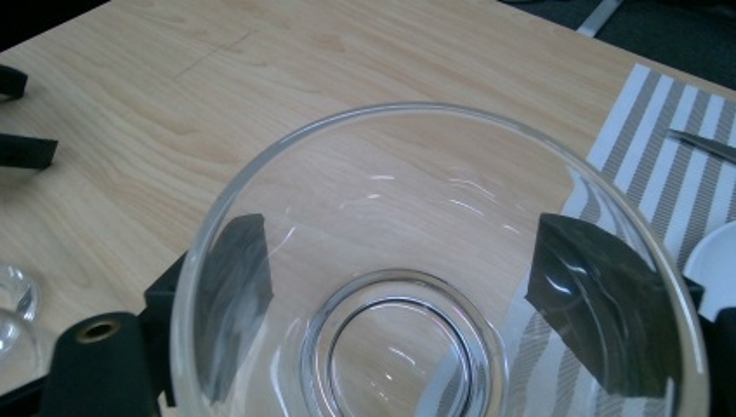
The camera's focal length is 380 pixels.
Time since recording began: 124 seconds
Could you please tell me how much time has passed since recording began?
124 seconds have passed since recording began.
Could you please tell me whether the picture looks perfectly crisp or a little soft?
The picture looks a little soft and grainy.
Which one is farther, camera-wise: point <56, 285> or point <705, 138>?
Point <705, 138>.
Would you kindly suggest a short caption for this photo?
Clear bowl between dark gripper fingers
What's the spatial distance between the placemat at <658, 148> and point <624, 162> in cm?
4.0 cm.
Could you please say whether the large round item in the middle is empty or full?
It looks empty.
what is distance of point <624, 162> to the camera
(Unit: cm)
30.8 cm.
